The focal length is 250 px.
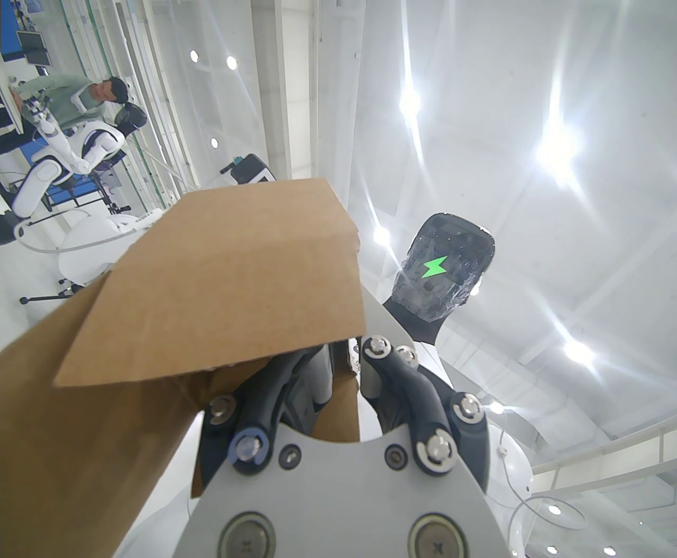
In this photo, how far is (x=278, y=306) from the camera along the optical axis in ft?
0.226

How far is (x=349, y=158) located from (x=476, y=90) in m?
2.437

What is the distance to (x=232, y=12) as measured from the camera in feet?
12.849

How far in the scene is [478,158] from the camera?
12.167 feet

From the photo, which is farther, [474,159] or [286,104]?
[286,104]

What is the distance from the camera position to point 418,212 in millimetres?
4870

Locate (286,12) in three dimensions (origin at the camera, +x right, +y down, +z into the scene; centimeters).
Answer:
(-90.5, -408.4, 359.1)

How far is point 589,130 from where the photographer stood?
2561mm

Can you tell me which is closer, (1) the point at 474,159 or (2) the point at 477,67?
(2) the point at 477,67

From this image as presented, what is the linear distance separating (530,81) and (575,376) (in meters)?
4.511

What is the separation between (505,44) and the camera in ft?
9.032

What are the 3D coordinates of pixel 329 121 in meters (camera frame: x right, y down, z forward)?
(-0.303, -3.052, 4.808)

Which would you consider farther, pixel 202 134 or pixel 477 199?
pixel 202 134

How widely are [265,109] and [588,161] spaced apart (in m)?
5.448

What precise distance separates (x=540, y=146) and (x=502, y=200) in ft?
2.815

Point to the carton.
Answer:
(221, 285)

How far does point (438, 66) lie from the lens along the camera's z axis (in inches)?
134.57

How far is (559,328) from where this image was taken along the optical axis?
3934 millimetres
